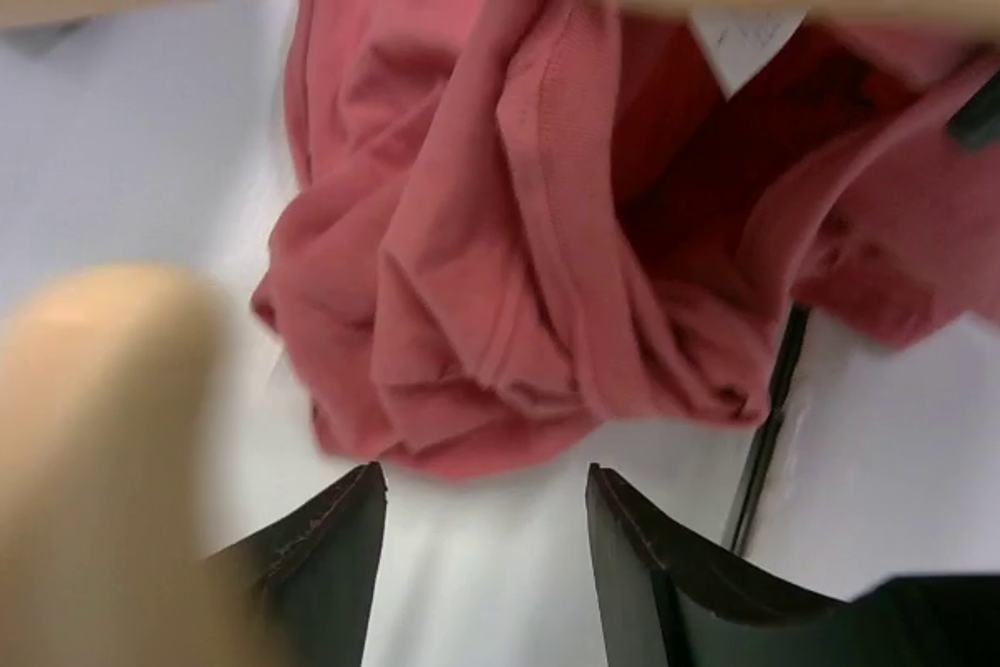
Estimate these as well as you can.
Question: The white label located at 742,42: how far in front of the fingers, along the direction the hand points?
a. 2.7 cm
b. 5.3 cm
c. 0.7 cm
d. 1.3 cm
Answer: b

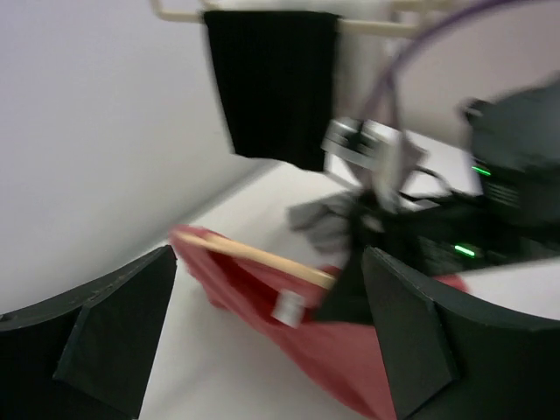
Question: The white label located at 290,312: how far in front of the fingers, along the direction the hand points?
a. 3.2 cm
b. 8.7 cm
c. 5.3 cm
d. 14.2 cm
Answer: c

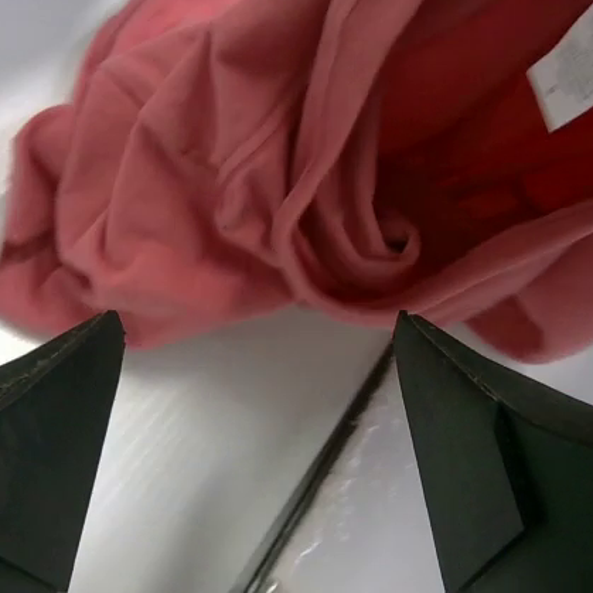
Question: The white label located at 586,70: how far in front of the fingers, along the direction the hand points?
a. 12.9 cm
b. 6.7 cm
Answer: b

